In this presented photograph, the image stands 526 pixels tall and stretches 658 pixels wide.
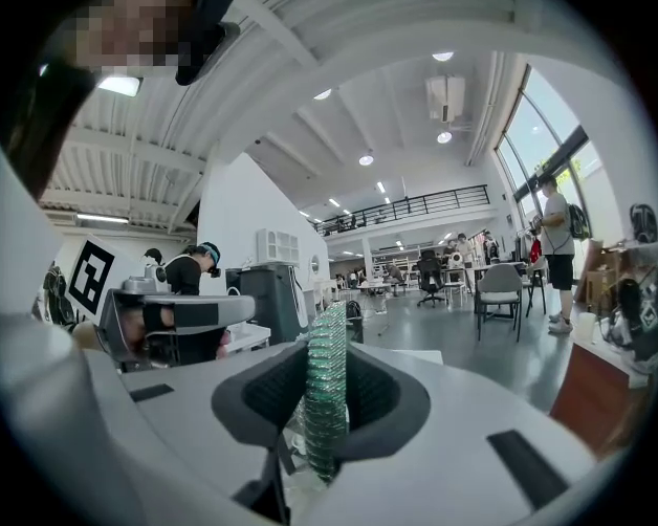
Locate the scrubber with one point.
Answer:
(327, 382)

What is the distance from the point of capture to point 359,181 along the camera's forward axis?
647.7 centimetres

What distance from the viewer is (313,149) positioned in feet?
17.33

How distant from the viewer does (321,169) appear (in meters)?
6.37

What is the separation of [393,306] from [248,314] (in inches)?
150.16

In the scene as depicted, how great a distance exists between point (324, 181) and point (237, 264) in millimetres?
6111

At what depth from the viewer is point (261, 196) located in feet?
9.93

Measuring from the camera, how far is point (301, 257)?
13.015 ft

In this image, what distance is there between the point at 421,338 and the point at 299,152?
6.75 meters

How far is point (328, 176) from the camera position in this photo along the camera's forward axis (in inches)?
266.19

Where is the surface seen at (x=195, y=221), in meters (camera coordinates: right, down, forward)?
(-2.924, -0.916, 2.779)

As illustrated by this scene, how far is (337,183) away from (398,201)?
2.81 metres

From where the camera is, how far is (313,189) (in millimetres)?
7184

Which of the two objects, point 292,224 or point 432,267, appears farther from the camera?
point 292,224

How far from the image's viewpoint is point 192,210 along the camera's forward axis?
2.34m

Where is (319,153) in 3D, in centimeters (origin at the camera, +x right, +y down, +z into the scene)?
(-37.5, -433.2, 550.9)

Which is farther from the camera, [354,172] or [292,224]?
[354,172]

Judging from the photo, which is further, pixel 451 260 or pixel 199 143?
pixel 451 260
